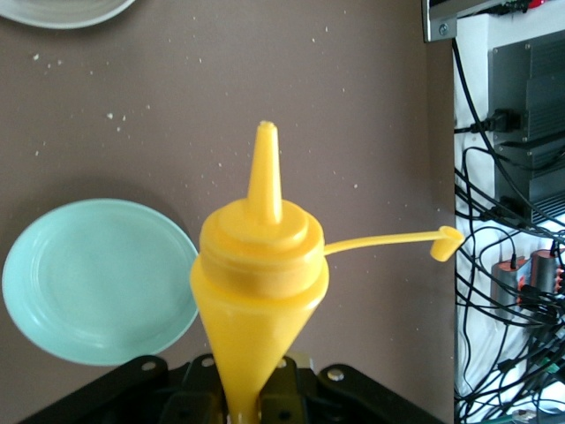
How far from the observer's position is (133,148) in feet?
1.17

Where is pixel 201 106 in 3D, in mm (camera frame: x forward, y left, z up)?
(364, 89, 114)

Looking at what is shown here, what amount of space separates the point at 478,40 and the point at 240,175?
350 mm

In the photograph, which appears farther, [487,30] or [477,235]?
[477,235]

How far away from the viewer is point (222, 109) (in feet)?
1.22

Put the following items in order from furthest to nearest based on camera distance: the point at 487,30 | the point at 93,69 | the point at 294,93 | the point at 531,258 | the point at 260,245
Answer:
the point at 531,258 → the point at 487,30 → the point at 294,93 → the point at 93,69 → the point at 260,245

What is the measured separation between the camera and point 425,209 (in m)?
0.48

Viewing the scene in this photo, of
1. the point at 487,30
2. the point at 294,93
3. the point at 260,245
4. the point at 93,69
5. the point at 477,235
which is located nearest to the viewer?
the point at 260,245

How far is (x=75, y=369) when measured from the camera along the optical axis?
1.355 feet

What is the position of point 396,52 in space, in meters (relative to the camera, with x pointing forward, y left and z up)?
(0.404, -0.133, 0.191)

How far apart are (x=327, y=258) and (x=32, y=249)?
336 millimetres

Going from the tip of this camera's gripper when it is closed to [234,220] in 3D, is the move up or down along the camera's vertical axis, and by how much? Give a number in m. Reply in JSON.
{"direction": "up", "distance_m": 0.058}

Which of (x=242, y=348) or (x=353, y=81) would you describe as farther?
(x=353, y=81)

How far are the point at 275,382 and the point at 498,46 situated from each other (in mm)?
499

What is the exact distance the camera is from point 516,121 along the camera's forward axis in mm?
436

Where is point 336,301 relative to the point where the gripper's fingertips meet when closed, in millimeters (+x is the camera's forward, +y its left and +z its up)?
(322, -85, -66)

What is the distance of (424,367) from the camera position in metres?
0.58

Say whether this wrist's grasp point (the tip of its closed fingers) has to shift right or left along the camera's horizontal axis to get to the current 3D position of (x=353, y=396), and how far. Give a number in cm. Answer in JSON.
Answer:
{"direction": "right", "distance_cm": 3.1}

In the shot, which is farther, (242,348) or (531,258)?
(531,258)

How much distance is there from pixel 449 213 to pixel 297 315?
18.23 inches

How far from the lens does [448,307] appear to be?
21.67 inches

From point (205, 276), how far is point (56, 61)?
13.24 inches

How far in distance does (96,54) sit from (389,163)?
0.35 metres

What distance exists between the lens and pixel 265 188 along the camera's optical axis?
97 millimetres

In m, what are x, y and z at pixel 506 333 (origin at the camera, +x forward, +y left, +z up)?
(0.600, -0.393, -0.213)

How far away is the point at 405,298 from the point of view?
520 millimetres

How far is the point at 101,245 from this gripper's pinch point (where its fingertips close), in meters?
0.28
